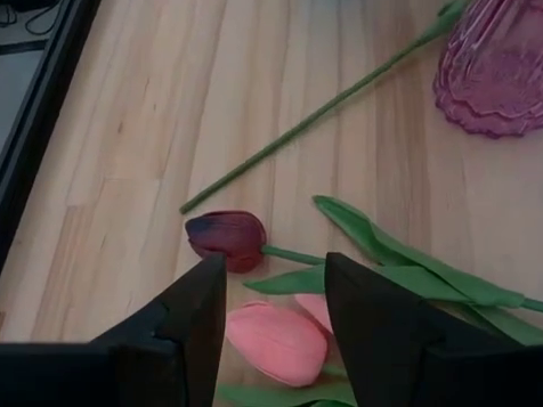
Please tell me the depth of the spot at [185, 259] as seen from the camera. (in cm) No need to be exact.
22 cm
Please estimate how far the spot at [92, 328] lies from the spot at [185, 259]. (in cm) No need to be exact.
7 cm
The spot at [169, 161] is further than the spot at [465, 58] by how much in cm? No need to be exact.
6 cm
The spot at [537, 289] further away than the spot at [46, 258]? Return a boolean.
False
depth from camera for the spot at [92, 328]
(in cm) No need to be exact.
22 cm
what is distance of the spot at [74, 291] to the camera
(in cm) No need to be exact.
23 cm
